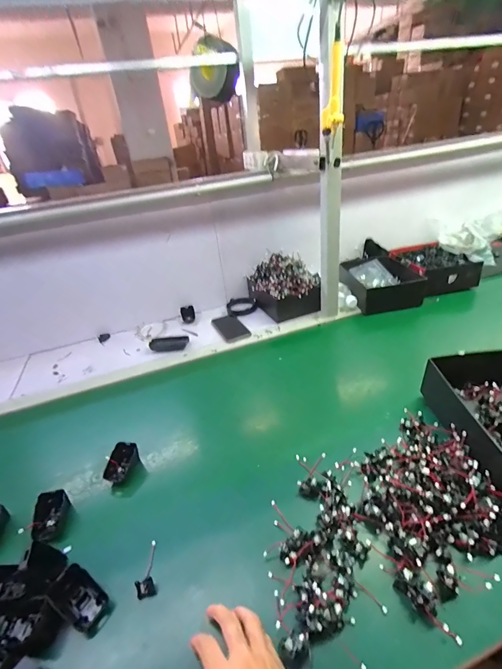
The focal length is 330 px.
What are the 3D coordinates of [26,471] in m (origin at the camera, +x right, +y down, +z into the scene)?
(-0.546, 0.334, 0.815)

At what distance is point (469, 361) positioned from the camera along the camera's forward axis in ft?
2.118

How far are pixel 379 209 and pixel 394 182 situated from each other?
102 millimetres

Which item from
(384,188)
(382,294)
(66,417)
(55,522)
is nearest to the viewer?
(55,522)

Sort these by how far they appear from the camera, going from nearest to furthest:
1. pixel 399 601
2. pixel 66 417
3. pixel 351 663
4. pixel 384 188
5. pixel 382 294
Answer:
pixel 351 663 → pixel 399 601 → pixel 66 417 → pixel 382 294 → pixel 384 188

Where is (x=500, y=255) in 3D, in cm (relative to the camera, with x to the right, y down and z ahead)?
(91.9, -29.0, 123.6)

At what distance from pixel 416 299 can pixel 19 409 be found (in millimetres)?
1126

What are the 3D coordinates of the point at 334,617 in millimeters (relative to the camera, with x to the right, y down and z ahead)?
(96, 323, 383)

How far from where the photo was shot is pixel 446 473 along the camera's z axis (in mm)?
482

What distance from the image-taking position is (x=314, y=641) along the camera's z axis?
1.238 feet

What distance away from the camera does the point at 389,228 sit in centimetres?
138.2

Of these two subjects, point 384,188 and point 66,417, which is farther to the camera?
point 384,188

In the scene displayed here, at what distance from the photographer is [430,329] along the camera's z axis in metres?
1.001

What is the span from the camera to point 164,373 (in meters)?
0.833

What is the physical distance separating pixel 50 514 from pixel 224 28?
5.999ft

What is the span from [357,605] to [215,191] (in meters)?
1.003

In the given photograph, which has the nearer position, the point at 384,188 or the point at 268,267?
the point at 268,267

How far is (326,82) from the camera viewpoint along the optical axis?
2.414ft

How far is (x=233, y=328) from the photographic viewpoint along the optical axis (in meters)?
1.080

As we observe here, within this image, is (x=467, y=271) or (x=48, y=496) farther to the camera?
(x=467, y=271)

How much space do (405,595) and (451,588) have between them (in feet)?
0.182

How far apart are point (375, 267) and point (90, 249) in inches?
37.23

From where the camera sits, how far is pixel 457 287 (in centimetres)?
105.0
